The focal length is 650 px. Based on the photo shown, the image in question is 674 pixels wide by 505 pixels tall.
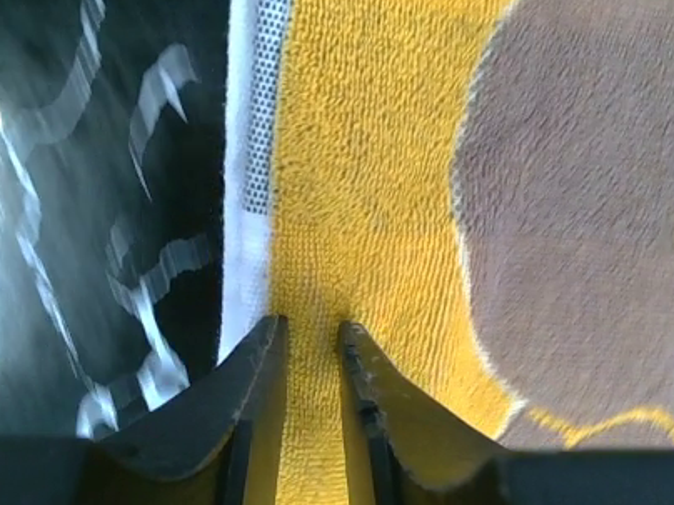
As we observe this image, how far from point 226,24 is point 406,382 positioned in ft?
0.27

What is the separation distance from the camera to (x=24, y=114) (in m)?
0.13

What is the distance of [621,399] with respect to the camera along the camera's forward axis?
18.1 cm

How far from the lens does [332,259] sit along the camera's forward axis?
14.8 centimetres

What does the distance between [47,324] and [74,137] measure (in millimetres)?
41

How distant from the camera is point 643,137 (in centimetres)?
16.3

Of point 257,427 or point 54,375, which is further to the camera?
point 54,375

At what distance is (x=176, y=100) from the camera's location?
13.6cm

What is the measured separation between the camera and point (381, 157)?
0.15m

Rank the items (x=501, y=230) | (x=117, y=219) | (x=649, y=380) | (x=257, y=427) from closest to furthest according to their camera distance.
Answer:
(x=257, y=427) < (x=117, y=219) < (x=501, y=230) < (x=649, y=380)

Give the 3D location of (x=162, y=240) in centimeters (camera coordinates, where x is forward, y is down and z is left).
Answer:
(14.2, -0.3, 3.8)

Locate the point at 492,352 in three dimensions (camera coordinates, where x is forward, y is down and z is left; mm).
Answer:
(166, 25, -39)

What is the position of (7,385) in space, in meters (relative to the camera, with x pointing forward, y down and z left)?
(0.140, 0.029, 0.072)

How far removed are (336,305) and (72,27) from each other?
8.1 centimetres

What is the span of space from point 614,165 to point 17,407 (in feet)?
0.50

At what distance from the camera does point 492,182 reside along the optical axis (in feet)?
0.51

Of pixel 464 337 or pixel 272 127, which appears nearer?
pixel 272 127

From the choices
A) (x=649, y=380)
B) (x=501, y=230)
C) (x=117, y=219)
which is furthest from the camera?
(x=649, y=380)

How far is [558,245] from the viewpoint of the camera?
0.537ft

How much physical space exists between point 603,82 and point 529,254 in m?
0.04

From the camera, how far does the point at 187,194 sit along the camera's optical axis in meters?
0.14

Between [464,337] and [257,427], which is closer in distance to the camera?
[257,427]

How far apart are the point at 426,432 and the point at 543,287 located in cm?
9.2
